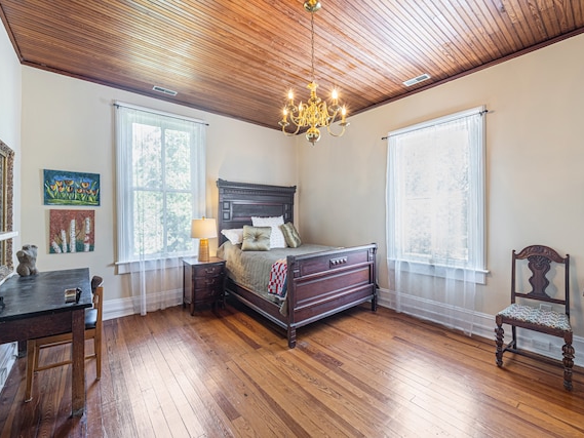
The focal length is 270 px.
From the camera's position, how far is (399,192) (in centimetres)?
357

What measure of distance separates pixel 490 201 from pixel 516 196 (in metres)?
0.23

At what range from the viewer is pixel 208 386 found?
2.14m

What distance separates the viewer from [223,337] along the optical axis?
9.71ft

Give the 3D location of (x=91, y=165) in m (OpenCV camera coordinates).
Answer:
(-2.44, -0.65, 3.40)

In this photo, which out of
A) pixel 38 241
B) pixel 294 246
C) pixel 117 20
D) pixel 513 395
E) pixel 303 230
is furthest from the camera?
pixel 303 230

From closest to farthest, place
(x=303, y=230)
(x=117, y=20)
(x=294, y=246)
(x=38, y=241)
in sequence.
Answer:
(x=117, y=20), (x=38, y=241), (x=294, y=246), (x=303, y=230)

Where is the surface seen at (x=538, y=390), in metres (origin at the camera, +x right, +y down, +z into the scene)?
(1.89, 1.32, 2.01)

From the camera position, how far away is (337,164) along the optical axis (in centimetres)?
450

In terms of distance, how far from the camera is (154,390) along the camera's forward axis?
2112 mm

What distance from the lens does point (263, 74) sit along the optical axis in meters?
3.17

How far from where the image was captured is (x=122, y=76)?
3.30 meters

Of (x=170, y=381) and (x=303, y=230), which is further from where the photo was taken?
(x=303, y=230)

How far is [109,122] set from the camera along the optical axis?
3497mm

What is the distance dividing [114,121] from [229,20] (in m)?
2.17

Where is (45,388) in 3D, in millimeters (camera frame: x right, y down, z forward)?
(-1893, 1305, 2151)

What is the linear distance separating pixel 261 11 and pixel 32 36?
7.17ft

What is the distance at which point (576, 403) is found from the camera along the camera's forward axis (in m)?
1.85

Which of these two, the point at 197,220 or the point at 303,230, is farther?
the point at 303,230

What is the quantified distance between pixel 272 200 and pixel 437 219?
2732 millimetres

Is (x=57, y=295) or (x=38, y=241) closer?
(x=57, y=295)

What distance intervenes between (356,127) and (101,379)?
421 cm

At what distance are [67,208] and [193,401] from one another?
2.71 m
